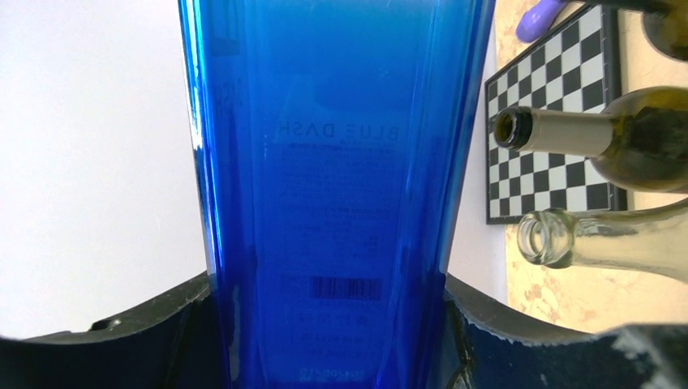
nearer item, the spot at pixel (321, 140) vs the spot at pixel (489, 125): the spot at pixel (321, 140)
the spot at pixel (102, 173) depth from viewpoint: 23.9 in
the spot at pixel (617, 120) distance from lens: 9.0 in
